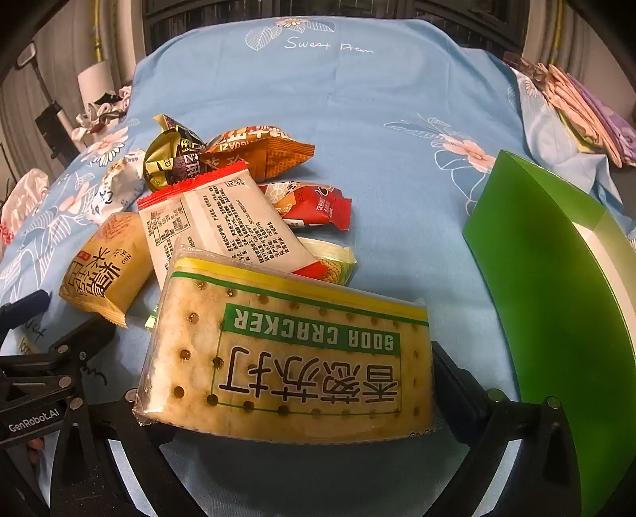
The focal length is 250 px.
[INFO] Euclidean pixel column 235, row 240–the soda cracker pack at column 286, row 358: 58 mm
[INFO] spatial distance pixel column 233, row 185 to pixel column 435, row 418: 148 mm
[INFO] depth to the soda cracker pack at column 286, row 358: 66 mm
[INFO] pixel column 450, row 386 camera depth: 71 mm
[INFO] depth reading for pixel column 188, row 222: 105 mm
